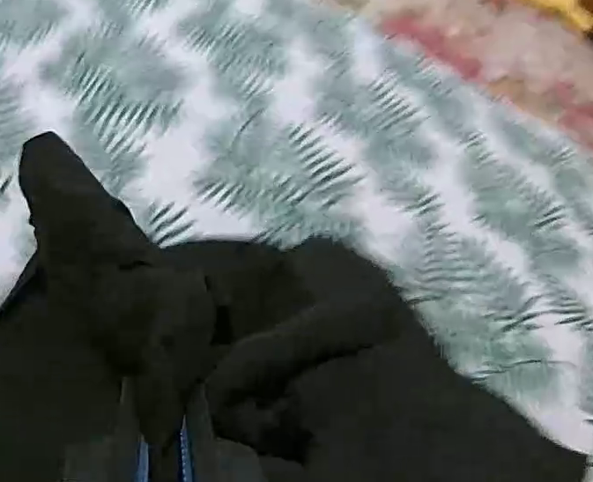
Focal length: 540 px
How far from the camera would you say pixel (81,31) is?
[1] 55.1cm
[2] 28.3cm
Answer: [1]
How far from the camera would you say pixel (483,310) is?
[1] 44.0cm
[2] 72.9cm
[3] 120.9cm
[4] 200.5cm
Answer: [1]
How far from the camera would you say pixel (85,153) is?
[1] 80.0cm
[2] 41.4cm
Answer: [2]
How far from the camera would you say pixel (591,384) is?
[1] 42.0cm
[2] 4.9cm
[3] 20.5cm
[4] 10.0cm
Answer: [1]
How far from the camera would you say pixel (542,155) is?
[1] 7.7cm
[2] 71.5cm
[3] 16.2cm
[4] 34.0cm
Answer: [2]
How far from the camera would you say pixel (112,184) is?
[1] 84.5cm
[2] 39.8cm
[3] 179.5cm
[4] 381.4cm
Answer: [2]
